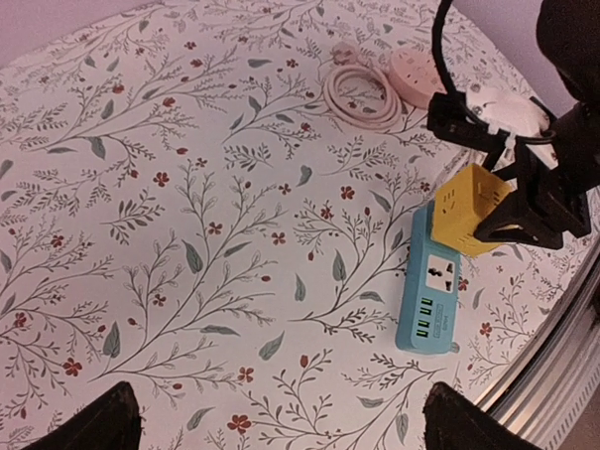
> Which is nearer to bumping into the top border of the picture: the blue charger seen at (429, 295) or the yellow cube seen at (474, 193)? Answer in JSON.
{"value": "the yellow cube"}
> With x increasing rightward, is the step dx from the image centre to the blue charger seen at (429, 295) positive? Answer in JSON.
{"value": "yes"}
